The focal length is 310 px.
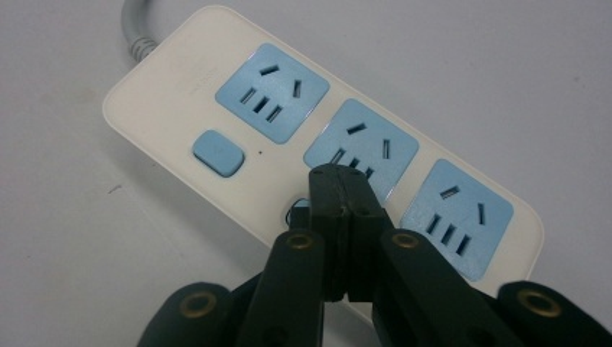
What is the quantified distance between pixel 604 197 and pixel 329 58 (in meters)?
0.155

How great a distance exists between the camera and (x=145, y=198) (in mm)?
137

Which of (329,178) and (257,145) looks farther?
(257,145)

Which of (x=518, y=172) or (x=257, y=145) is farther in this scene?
(x=518, y=172)

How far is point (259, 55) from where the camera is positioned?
12.9cm

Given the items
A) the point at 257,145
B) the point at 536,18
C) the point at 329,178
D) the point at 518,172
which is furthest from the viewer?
the point at 536,18

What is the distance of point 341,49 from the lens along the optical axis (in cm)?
16.9

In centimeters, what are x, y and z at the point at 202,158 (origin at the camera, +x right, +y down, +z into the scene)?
(-3.7, -0.5, 11.3)

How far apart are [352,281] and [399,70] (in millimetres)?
129

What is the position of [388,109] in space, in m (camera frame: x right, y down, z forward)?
(0.043, -0.033, 0.161)

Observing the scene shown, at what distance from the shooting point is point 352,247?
2.93 inches

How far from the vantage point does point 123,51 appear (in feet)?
0.519

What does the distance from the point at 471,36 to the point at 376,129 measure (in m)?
0.107

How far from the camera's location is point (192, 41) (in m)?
0.129

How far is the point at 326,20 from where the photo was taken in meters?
0.174

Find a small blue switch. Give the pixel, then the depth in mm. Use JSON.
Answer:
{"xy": [218, 152], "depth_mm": 114}

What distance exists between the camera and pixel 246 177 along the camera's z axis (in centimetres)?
11.3

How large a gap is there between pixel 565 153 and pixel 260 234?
162 mm
